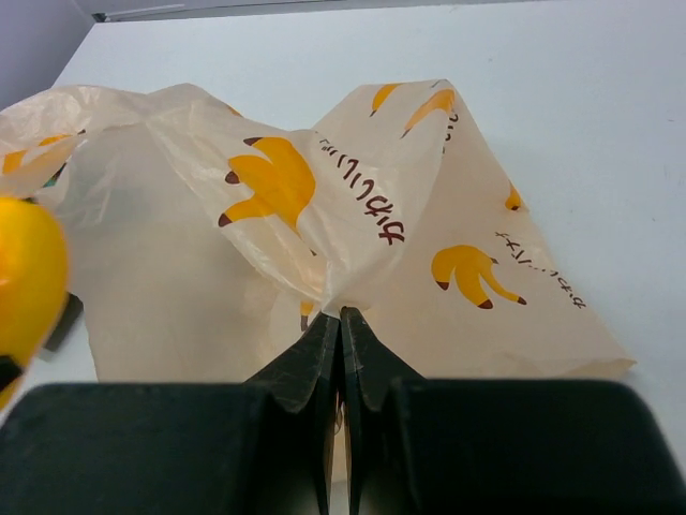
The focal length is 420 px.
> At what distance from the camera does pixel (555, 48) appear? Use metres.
0.428 m
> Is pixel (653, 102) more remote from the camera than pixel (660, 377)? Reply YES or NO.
YES
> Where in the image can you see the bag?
(322, 231)
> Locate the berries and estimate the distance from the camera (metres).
not in frame
